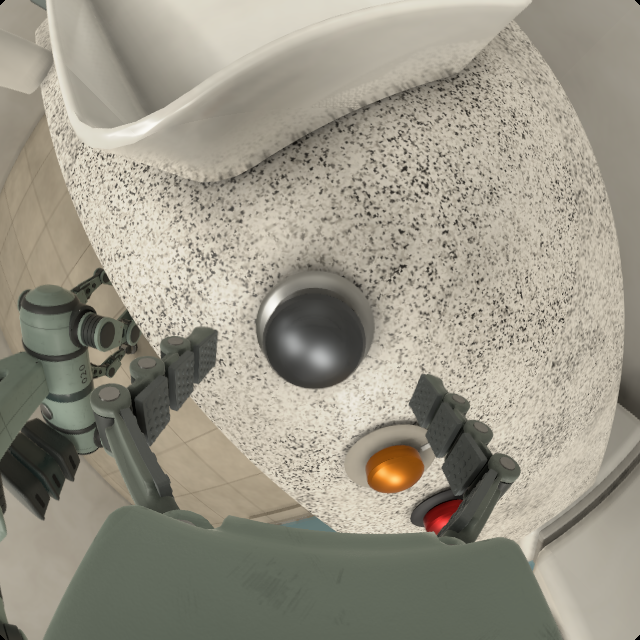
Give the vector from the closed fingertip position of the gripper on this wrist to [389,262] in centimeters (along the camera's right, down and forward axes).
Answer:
(5.8, -7.5, 6.6)

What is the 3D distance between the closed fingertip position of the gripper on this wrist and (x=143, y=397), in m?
0.094

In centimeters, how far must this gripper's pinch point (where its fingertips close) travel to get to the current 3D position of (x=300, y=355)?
4.0

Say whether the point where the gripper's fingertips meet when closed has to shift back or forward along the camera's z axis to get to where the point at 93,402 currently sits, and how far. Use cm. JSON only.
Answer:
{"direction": "back", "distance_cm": 8.7}

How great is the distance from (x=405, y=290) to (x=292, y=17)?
27.7 cm

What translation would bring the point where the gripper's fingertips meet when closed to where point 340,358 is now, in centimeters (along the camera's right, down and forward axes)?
(1.5, -0.2, 3.9)

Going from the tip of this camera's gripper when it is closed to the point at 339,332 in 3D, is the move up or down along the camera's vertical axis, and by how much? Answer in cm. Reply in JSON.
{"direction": "up", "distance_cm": 2.0}

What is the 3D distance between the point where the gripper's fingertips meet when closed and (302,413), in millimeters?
129

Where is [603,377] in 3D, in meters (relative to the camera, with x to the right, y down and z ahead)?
(0.457, 0.093, 0.255)

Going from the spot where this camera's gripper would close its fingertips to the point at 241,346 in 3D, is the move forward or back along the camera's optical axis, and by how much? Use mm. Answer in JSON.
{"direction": "forward", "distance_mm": 89}

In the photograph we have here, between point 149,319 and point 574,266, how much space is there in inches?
18.22

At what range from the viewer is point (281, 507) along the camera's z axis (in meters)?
1.521

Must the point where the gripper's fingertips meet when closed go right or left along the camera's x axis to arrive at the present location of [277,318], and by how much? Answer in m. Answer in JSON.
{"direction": "left", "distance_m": 0.029}

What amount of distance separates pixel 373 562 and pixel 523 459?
44.0 centimetres

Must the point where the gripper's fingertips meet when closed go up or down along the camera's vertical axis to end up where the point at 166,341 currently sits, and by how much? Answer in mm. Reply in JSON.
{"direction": "up", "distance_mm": 18}

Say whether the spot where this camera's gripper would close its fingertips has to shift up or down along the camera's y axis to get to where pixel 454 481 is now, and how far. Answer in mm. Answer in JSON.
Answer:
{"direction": "down", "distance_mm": 39}

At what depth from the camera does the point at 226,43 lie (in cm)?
13.7

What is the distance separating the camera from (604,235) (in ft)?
0.633

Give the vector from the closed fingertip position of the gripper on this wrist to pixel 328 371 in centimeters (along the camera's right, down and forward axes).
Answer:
(0.7, 0.8, 4.2)

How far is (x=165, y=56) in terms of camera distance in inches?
5.35
